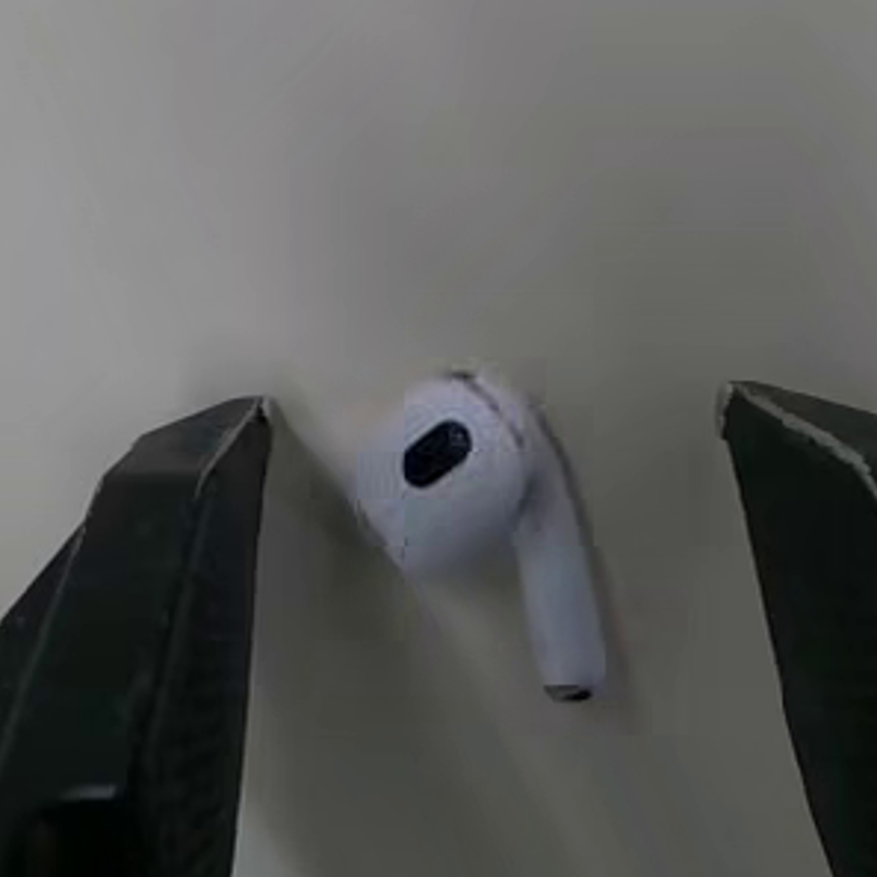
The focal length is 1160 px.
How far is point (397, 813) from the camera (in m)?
0.105
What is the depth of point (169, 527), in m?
0.075
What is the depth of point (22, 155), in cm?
9.7
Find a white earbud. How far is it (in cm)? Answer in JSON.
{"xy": [459, 473], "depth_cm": 9.6}
